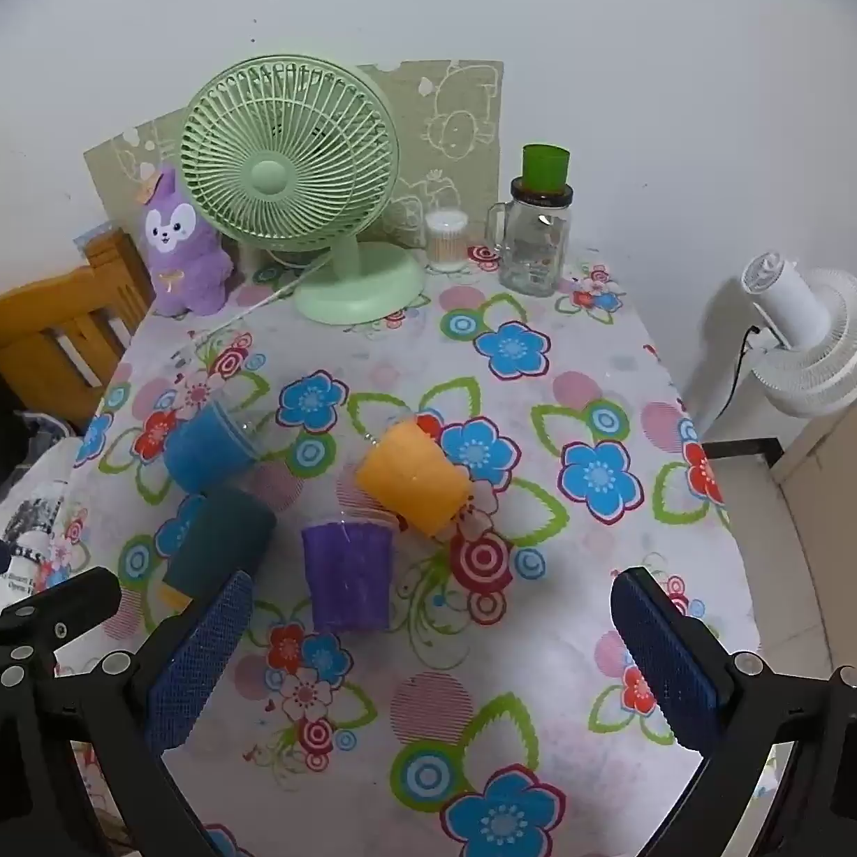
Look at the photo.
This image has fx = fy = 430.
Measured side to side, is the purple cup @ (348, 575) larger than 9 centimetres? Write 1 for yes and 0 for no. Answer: 0
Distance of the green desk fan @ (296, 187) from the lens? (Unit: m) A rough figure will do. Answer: About 0.31 metres.
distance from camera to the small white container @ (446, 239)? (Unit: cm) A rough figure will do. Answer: About 51 centimetres.
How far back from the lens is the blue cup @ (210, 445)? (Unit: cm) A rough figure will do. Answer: Depth: 34 centimetres.
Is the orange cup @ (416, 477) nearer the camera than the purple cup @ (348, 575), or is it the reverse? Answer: Looks like the purple cup.
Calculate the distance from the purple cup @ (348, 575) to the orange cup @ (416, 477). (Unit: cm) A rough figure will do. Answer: roughly 9 centimetres
